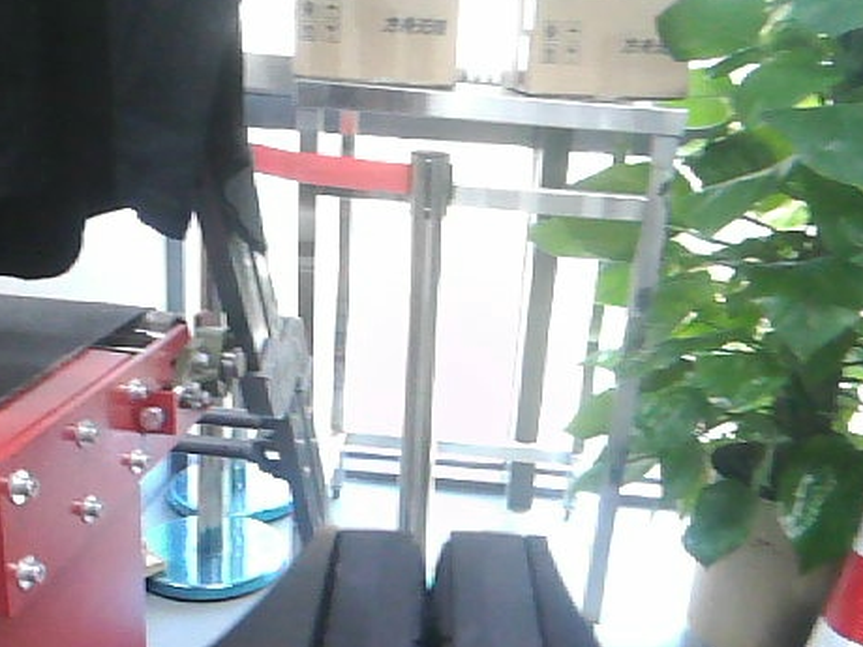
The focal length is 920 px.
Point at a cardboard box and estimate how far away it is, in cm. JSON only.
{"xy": [383, 34], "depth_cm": 142.3}
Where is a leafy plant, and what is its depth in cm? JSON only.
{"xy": [817, 201], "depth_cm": 125.3}
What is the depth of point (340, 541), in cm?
11.0
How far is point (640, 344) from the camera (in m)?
1.499
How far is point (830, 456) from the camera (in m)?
1.319
